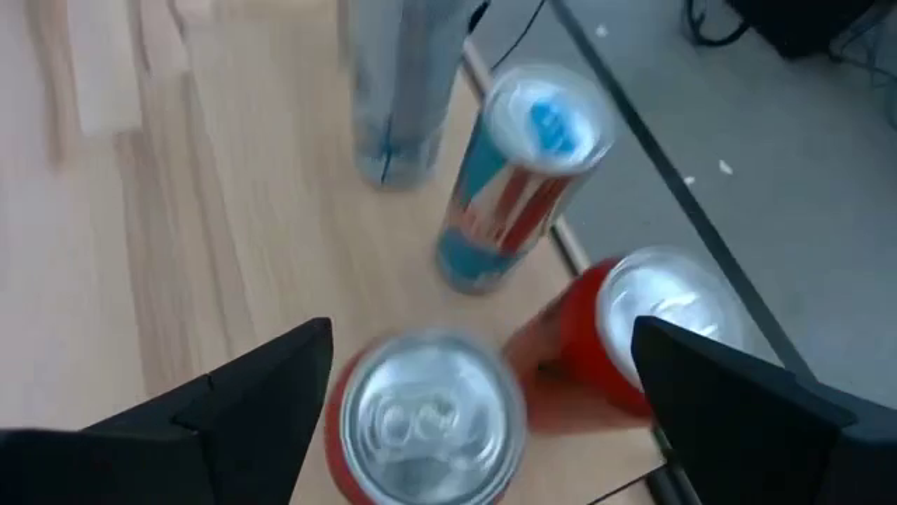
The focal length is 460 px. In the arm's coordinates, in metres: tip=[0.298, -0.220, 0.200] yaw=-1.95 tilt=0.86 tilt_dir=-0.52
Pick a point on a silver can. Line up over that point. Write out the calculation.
Silver can: at (407, 32)
Going straight down, the gripper lands at: (460, 372)
Error right in the image ~ -0.023 m
Error up in the image ~ 0.147 m
Image right, in the arm's axes = (cos(yaw), sin(yaw)) = (cos(-1.95), sin(-1.95)) = (-0.370, -0.929)
Image up, in the arm's axes = (-sin(yaw), cos(yaw)) = (0.929, -0.370)
Move = error right * image right + error up * image up = -0.023 * (-0.370, -0.929) + 0.147 * (0.929, -0.370) = (0.145, -0.033) m
New position = tip + move = (0.298, -0.220) + (0.145, -0.033) = (0.443, -0.253) m
Length of the move = sqrt(0.145**2 + (-0.033)**2) = 0.149 m
Lined up before moving (within 0.02 m)? 0.149 >= 0.02, so no
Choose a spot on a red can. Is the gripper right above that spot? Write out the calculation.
Red can: at (568, 355)
Going straight down, the gripper lands at: (460, 372)
Error right in the image ~ 0.046 m
Error up in the image ~ 0.013 m
Image right, in the arm's axes = (cos(yaw), sin(yaw)) = (cos(-1.95), sin(-1.95)) = (-0.370, -0.929)
Image up, in the arm's axes = (-sin(yaw), cos(yaw)) = (0.929, -0.370)
Move = error right * image right + error up * image up = 0.046 * (-0.370, -0.929) + 0.013 * (0.929, -0.370) = (-0.005, -0.048) m
New position = tip + move = (0.298, -0.220) + (-0.005, -0.048) = (0.293, -0.268) m
Length of the move = sqrt((-0.005)**2 + (-0.048)**2) = 0.048 m
Lined up (within 0.02 m)? 0.048 >= 0.02, so no
